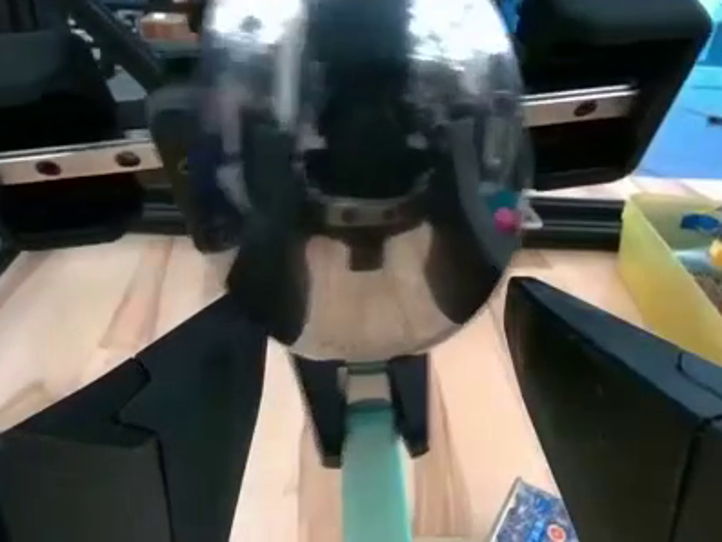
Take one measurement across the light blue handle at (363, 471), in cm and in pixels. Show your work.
True span ≈ 1.1 cm
Edges: (342, 471), (402, 471)
Apparent span = 402 − 342 = 60 px
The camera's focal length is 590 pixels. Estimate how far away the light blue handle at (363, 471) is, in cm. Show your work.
Distance from the camera = focal length × true span / apparent span = 590 × 1.1 / 60 = 10.8 cm
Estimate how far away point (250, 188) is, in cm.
7.2
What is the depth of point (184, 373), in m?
0.070
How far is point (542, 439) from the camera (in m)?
0.093
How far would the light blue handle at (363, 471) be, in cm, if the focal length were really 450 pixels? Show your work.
Distance from the camera = focal length × true span / apparent span = 450 × 1.1 / 60 = 8.3 cm
